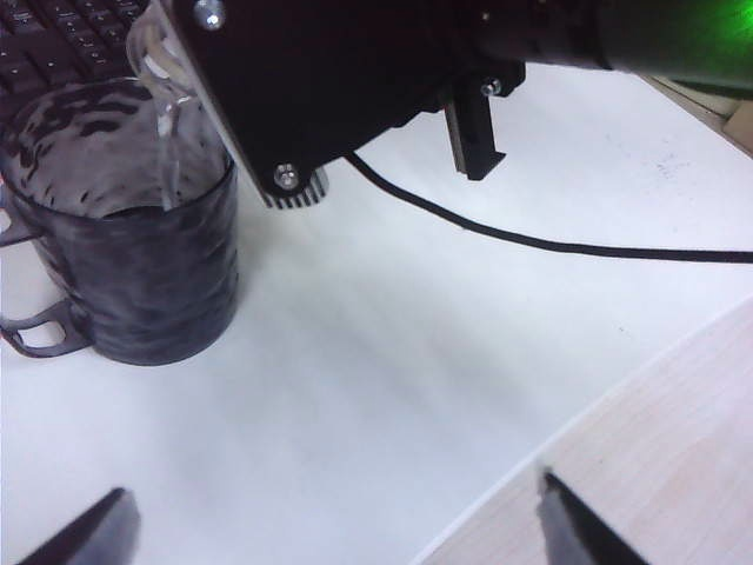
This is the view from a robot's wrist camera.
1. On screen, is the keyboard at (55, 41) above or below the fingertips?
In the picture, the keyboard at (55, 41) is above the fingertips.
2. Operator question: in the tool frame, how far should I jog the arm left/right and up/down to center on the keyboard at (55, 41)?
You'd move 19.2 cm to the left and 5.1 cm up.
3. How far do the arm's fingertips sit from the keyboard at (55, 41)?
That's about 34.7 cm.
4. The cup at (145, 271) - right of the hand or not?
No
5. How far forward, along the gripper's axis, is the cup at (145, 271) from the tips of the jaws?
10.2 cm ahead.
